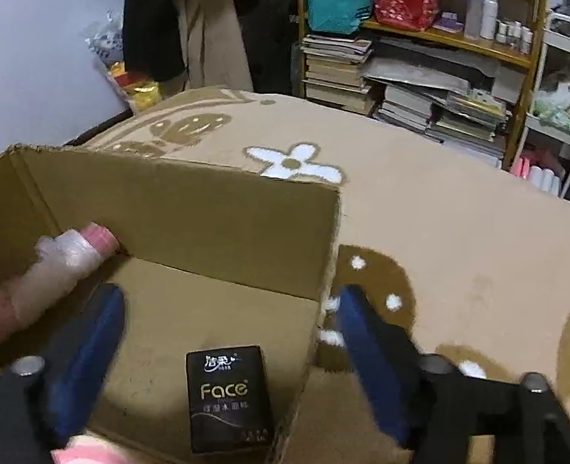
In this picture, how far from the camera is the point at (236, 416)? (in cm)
19.2
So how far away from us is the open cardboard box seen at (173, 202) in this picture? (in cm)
22.7
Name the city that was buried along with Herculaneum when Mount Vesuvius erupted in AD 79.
Pompeii was buried along with Herculaneum by the eruption.
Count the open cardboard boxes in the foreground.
Just one
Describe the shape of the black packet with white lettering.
It is roughly rectangular.
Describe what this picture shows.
An open cardboard box holding a black packet marked "Face" and a pinkish, blurry item sits on a beige and brown flowered cloth or rug, with dark gripper jaws in the foreground and shelves of stacked papers and bottles behind.
